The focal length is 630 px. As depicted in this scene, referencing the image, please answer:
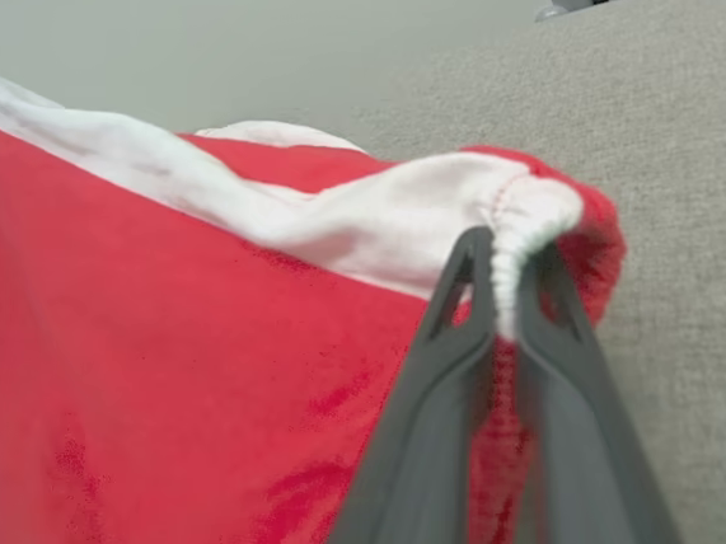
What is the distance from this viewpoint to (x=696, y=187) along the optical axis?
0.15 metres

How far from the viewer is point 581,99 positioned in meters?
0.21

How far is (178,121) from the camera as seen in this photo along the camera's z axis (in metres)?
0.85

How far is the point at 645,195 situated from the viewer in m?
0.16

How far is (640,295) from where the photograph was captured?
143 millimetres

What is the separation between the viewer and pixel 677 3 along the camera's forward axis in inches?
9.13

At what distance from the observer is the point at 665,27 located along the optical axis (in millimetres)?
223

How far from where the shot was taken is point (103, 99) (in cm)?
86.9

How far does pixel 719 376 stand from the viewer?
11.9cm
